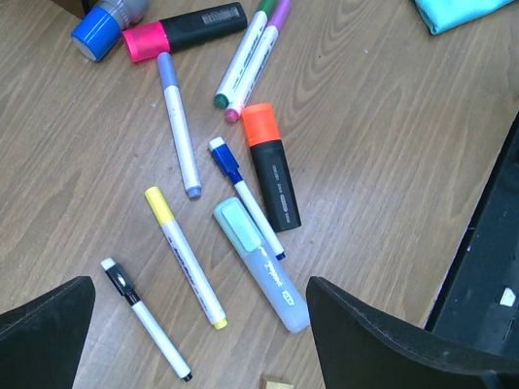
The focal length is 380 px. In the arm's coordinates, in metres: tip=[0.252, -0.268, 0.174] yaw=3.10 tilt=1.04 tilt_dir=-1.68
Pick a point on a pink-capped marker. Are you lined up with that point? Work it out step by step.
Pink-capped marker: at (278, 19)
Going straight down, the gripper lands at: (185, 293)
Error right in the picture ≈ 0.078 m
Error up in the picture ≈ 0.236 m
Picture right, in the arm's axes = (cos(yaw), sin(yaw)) = (cos(3.10), sin(3.10)) = (-0.999, 0.042)
Picture up, in the arm's axes = (-sin(yaw), cos(yaw)) = (-0.042, -0.999)
Move = error right × picture right + error up × picture up = 0.078 × (-0.999, 0.042) + 0.236 × (-0.042, -0.999) = (-0.088, -0.232) m
Target = tip + move = (0.252, -0.268) + (-0.088, -0.232) = (0.164, -0.500) m
Distance to move = √((-0.088)² + (-0.232)²) = 0.248 m
Lined up (within 0.02 m)? 0.248 ≥ 0.02, so no
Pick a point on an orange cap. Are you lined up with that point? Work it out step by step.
Orange cap: at (259, 117)
Going straight down, the gripper lands at: (185, 293)
Error right in the picture ≈ 0.057 m
Error up in the picture ≈ 0.141 m
Picture right, in the arm's axes = (cos(yaw), sin(yaw)) = (cos(3.10), sin(3.10)) = (-0.999, 0.042)
Picture up, in the arm's axes = (-sin(yaw), cos(yaw)) = (-0.042, -0.999)
Move = error right × picture right + error up × picture up = 0.057 × (-0.999, 0.042) + 0.141 × (-0.042, -0.999) = (-0.063, -0.138) m
Target = tip + move = (0.252, -0.268) + (-0.063, -0.138) = (0.189, -0.406) m
Distance to move = √((-0.063)² + (-0.138)²) = 0.152 m
Lined up (within 0.02 m)? 0.152 ≥ 0.02, so no
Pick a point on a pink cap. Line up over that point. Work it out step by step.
Pink cap: at (147, 41)
Going straight down, the gripper lands at: (185, 293)
Error right in the picture ≈ -0.033 m
Error up in the picture ≈ 0.202 m
Picture right, in the arm's axes = (cos(yaw), sin(yaw)) = (cos(3.10), sin(3.10)) = (-0.999, 0.042)
Picture up, in the arm's axes = (-sin(yaw), cos(yaw)) = (-0.042, -0.999)
Move = error right × picture right + error up × picture up = -0.033 × (-0.999, 0.042) + 0.202 × (-0.042, -0.999) = (0.024, -0.203) m
Target = tip + move = (0.252, -0.268) + (0.024, -0.203) = (0.276, -0.471) m
Distance to move = √(0.024² + (-0.203)²) = 0.204 m
Lined up before moving (within 0.02 m)? 0.204 ≥ 0.02, so no
